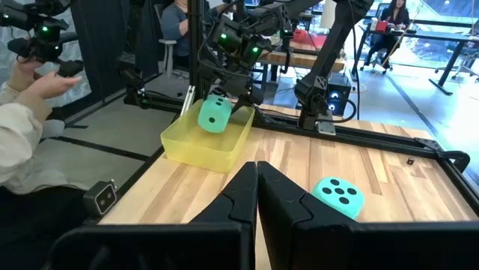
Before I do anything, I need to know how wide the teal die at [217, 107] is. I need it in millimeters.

83 mm

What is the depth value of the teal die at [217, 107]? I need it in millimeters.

658 mm

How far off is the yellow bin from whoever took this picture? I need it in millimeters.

558 mm

